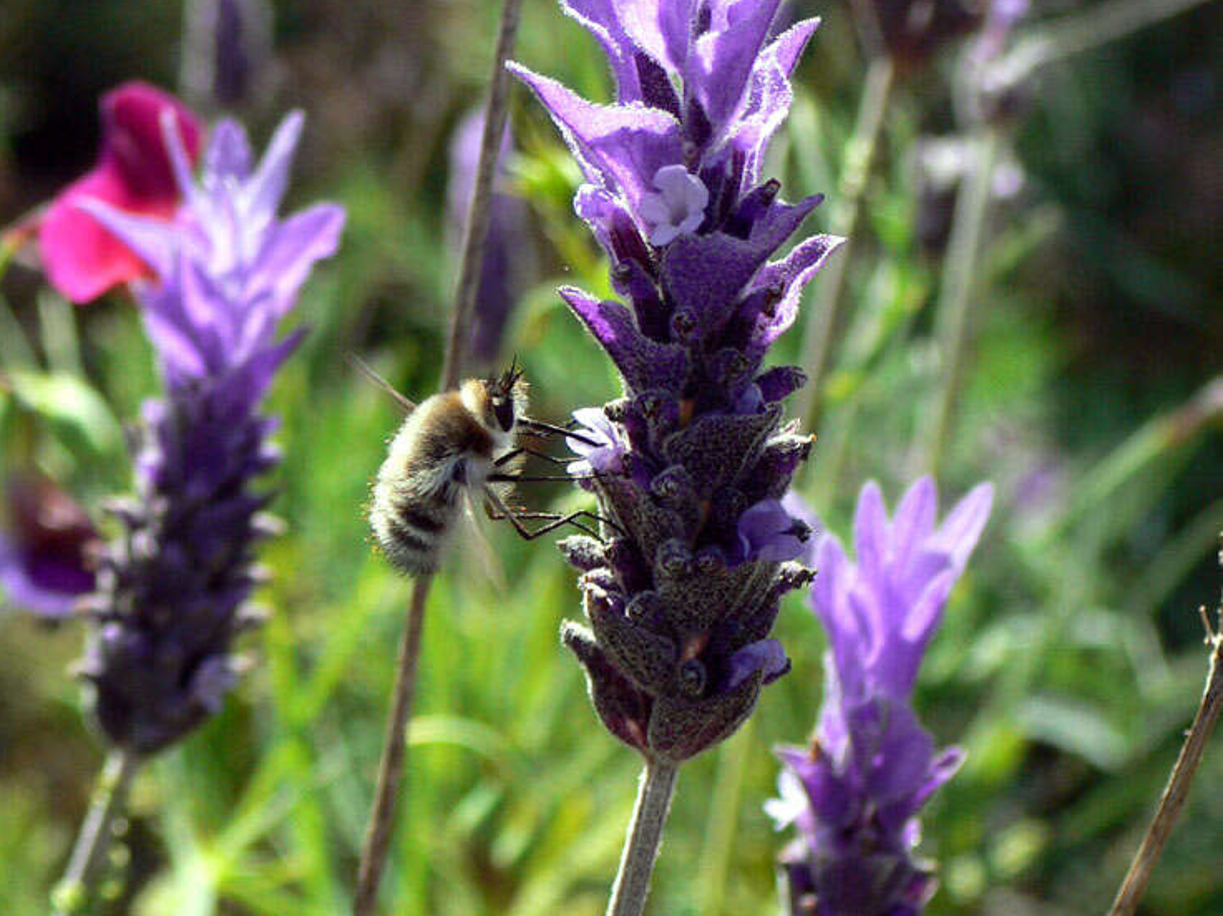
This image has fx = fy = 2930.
> What's the distance from my viewpoint to the french lavender flower spike seen at x=689, y=246?
Approx. 13.1 cm.
> What's the overall length of the bee fly seen at x=445, y=467?
Approx. 1.3 cm.
> From this vantage point, how far off is the bee fly seen at x=445, y=467?
Approx. 16.6 cm.
> How distant is the bee fly seen at x=445, y=467 from the french lavender flower spike seen at x=689, y=246?
Approx. 3.8 cm.
